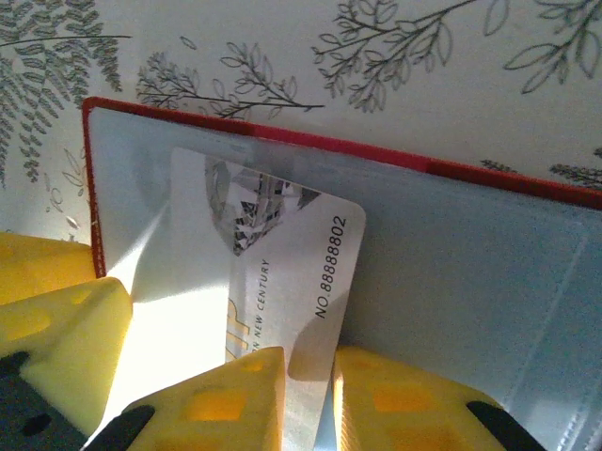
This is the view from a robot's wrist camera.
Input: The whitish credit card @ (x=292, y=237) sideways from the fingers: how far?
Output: Left 4 millimeters
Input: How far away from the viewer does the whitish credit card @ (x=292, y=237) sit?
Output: 85 millimeters
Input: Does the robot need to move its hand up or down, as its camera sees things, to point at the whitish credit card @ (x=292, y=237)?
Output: Up
